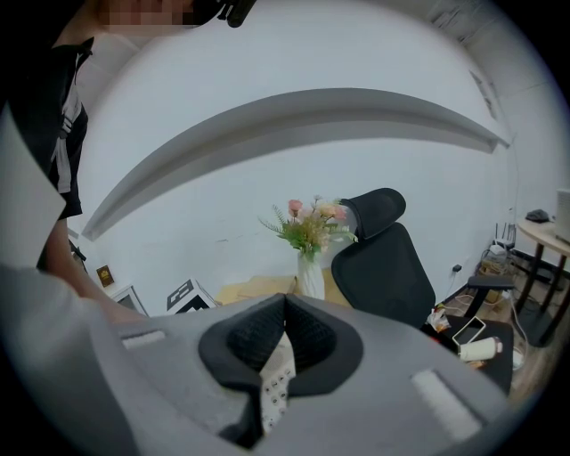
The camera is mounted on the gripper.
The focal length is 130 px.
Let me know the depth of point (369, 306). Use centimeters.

37.0 centimeters

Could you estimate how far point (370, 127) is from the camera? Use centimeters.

51.0 centimeters

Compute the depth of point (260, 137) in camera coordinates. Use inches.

21.7 inches

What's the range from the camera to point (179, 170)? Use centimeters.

59.3 centimeters

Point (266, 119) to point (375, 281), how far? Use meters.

0.815 meters

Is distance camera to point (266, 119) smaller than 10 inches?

no

